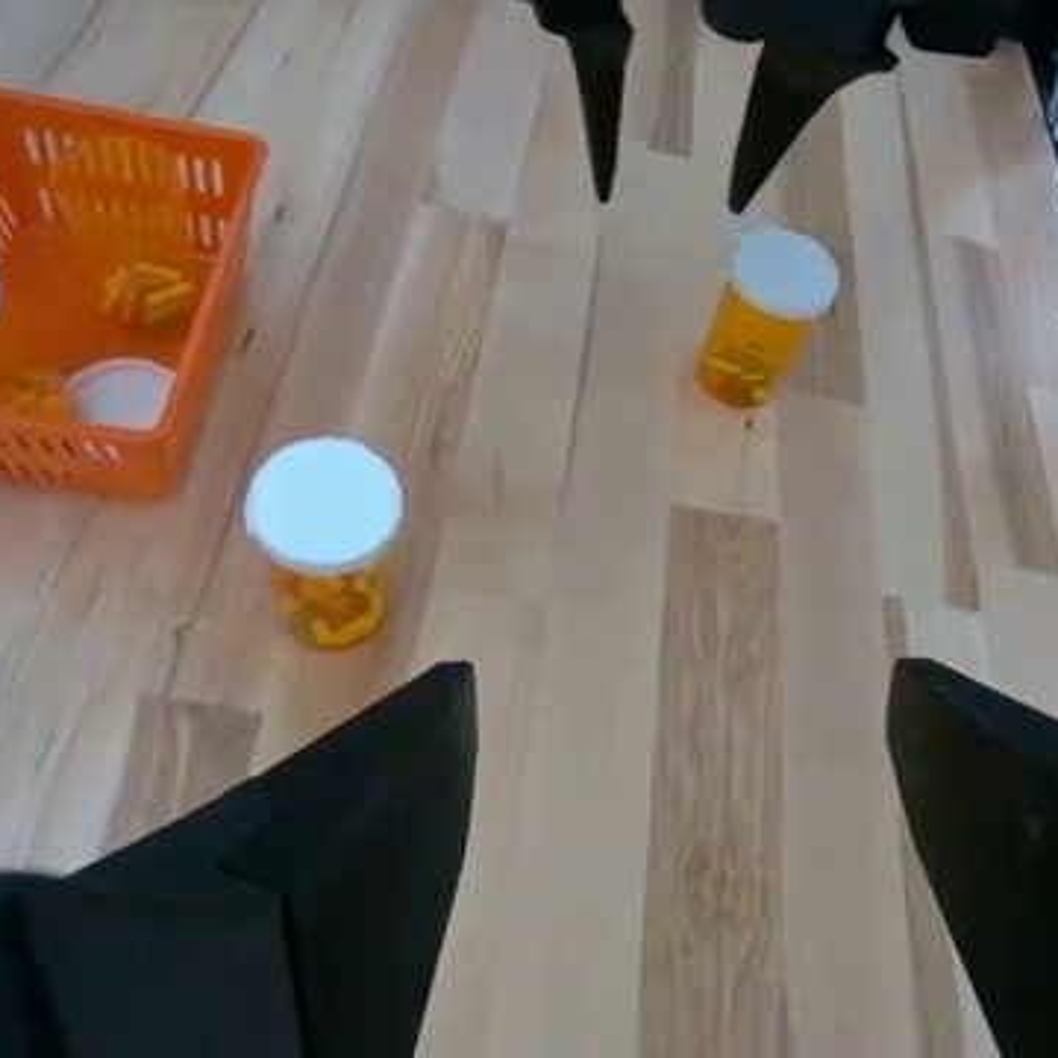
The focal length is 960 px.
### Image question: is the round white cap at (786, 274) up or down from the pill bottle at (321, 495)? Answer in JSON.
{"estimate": "up"}

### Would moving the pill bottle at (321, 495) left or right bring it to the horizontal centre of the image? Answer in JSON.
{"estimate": "right"}

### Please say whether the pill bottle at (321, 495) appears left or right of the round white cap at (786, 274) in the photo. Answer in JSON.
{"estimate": "left"}

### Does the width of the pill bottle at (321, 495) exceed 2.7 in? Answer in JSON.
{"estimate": false}

